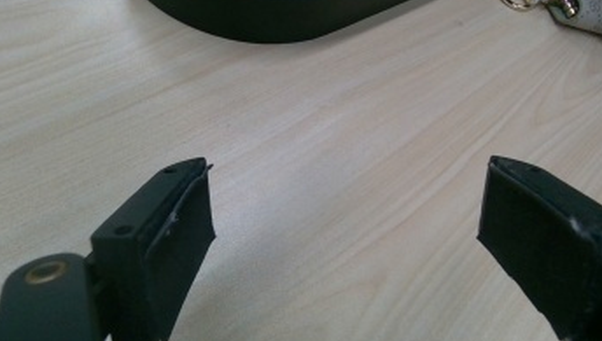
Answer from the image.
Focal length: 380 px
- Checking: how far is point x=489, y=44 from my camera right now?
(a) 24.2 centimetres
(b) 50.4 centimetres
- (a) 24.2 centimetres
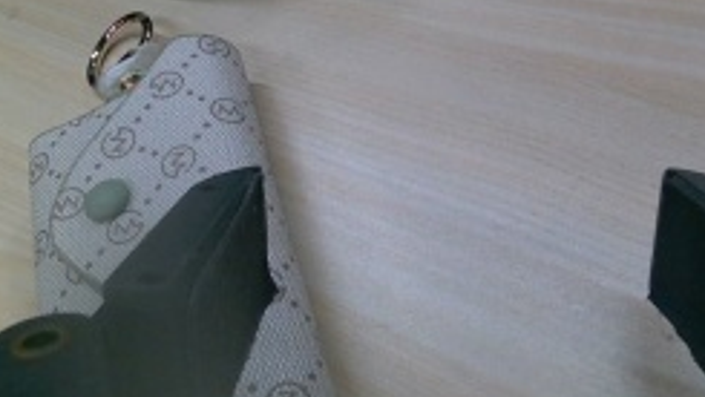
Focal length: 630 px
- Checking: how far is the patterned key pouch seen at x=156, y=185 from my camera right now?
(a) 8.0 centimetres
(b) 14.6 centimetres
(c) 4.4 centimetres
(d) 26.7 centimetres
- (b) 14.6 centimetres
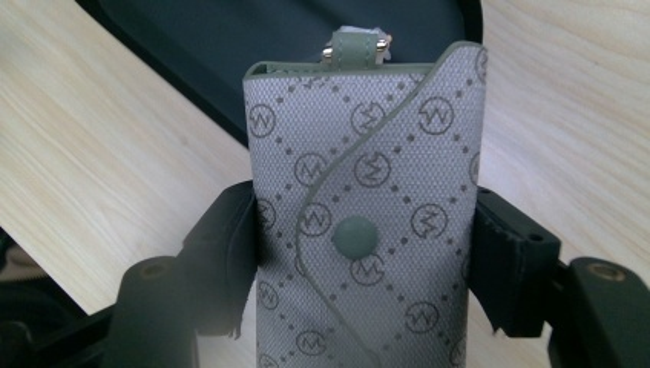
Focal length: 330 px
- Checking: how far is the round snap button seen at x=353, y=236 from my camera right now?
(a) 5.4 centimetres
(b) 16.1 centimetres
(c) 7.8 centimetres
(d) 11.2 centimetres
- (c) 7.8 centimetres
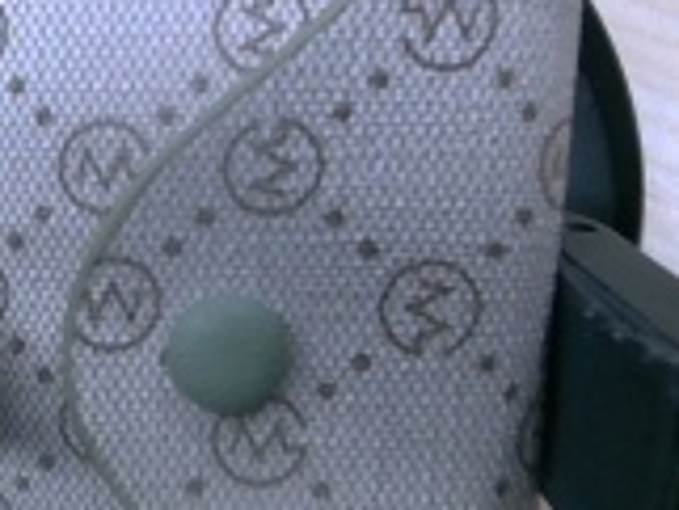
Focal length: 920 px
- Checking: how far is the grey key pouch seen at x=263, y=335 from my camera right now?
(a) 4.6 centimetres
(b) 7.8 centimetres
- (b) 7.8 centimetres
